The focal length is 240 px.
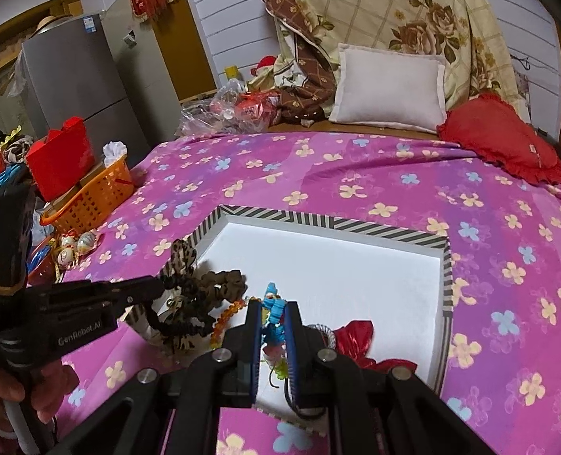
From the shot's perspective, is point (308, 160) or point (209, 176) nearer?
point (308, 160)

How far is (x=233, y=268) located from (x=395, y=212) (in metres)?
0.246

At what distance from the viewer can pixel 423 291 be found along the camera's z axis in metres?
0.226

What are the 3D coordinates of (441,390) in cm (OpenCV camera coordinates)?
(12.4, 11.8, 12.0)

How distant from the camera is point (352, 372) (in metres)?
0.062

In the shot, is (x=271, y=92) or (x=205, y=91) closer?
(x=271, y=92)

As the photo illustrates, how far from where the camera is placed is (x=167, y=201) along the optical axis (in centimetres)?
51.4

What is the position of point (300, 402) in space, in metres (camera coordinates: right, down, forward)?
(0.007, 0.052, 0.059)

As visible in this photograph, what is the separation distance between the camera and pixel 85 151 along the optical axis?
19.37 inches

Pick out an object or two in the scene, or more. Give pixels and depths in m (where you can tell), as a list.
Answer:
- grey fridge [78, 77]
- orange basket [96, 198]: 0.516 m
- red bow [355, 337]: 0.190 m
- colourful knotted bracelet [274, 297]

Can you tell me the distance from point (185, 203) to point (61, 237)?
37.4 cm

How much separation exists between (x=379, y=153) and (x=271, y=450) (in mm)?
476

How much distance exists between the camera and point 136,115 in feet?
4.923

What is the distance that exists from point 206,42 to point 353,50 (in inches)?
30.77

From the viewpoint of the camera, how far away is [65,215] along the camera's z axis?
0.429 meters

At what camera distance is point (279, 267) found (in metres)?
0.296

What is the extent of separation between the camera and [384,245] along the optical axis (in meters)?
0.279

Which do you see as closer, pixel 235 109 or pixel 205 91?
pixel 235 109
